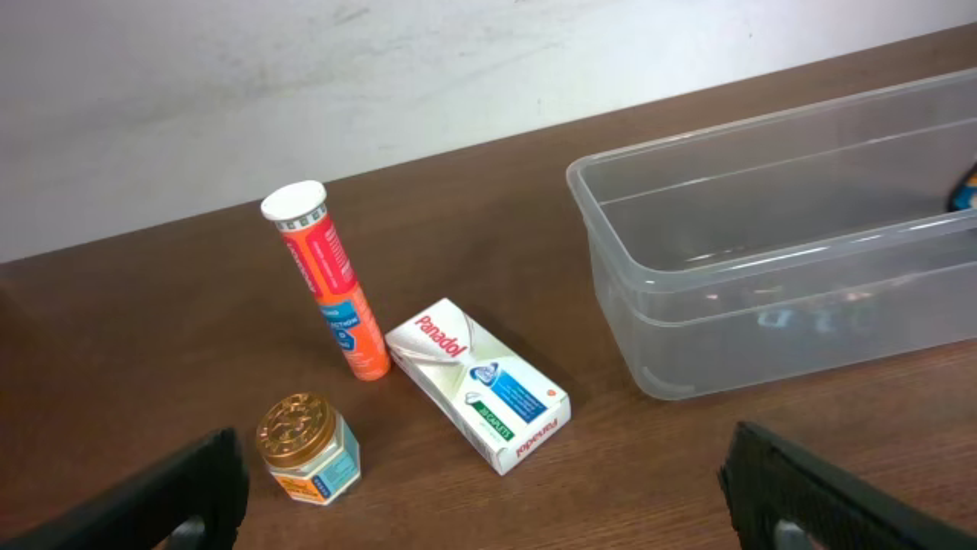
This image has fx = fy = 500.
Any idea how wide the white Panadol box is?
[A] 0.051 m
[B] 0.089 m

[A]

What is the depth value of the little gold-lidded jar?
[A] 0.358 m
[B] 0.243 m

[B]

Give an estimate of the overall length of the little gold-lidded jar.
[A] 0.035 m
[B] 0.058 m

[B]

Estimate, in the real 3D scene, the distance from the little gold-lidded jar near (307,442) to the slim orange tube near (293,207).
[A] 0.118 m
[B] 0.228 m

[A]

